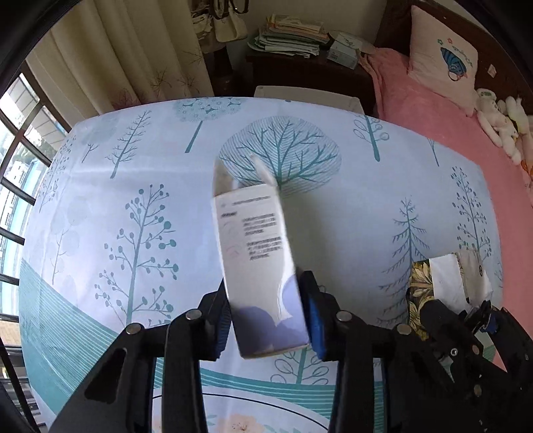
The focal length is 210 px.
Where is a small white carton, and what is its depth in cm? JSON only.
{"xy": [254, 250], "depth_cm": 10.2}
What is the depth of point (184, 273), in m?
0.13
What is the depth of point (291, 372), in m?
0.11
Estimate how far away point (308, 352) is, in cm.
11.2
